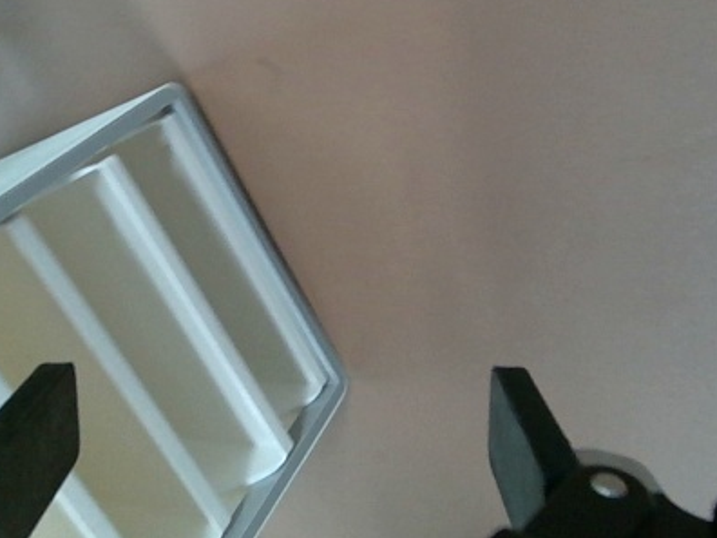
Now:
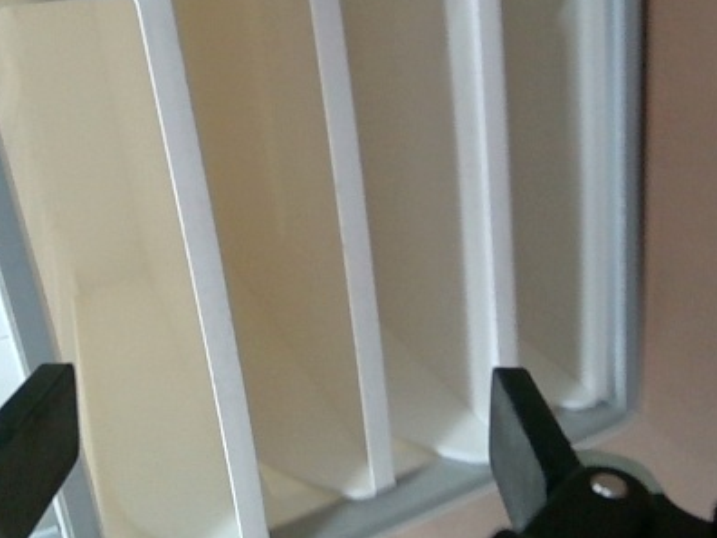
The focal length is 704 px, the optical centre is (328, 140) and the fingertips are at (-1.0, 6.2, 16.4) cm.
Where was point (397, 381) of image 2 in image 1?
[202, 460]
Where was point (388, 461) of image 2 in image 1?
[221, 510]
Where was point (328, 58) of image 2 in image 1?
[50, 275]
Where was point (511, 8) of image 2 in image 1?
[142, 181]
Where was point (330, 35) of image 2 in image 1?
[44, 260]
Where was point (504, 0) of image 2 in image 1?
[136, 180]
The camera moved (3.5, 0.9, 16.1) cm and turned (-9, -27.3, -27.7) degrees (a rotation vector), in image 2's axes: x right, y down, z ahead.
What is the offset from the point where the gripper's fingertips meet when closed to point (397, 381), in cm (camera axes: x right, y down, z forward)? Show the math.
Same point in image 1: (202, 460)
Lens distortion: small
With the camera's turn undone = (202, 460) rotated by (9, 27.3, 27.7) degrees = (427, 323)
Shift in y = 323 - 381 = -58 px
Pixels from centre = 323 - 140 = 183 px
Depth = (focal length * move down - pixels from centre * move ahead) / shift = (704 * 0.9 - 183 * 16.1) / (-58) = (633.6 - 2946.3) / (-58) = -2312.7 / (-58) = 39.9 cm
Right of the camera = (x - centre x) * depth / focal length = (397 - 328) * 39.9 / 704 = 3.9 cm
Down from the camera = (y - centre y) * depth / focal length = (381 - 140) * 39.9 / 704 = 13.7 cm
From the fingertips = (right, down, depth) - fingertips = (3.9, 13.7, 39.9) - (-1.0, 6.2, 16.4) = (4.9, 7.5, 23.5) cm
If I closed now, would that point be between the fingertips? no
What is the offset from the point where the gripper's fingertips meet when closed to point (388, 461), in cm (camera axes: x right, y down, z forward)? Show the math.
Same point in image 1: (221, 510)
Lens distortion: small
With the camera's turn undone = (221, 510) rotated by (9, 27.3, 27.7) degrees = (421, 371)
Shift in y = 371 - 461 = -90 px
Pixels from centre = 371 - 140 = 231 px
Depth = (focal length * move down - pixels from centre * move ahead) / shift = (704 * 0.9 - 231 * 16.1) / (-90) = (633.6 - 3719.1) / (-90) = -3085.5 / (-90) = 34.3 cm
Right of the camera = (x - centre x) * depth / focal length = (388 - 328) * 34.3 / 704 = 2.9 cm
Down from the camera = (y - centre y) * depth / focal length = (461 - 140) * 34.3 / 704 = 15.6 cm
From the fingertips = (right, down, depth) - fingertips = (2.9, 15.6, 34.3) - (-1.0, 6.2, 16.4) = (3.9, 9.4, 17.9) cm
If I closed now, would that point be between the fingertips? no
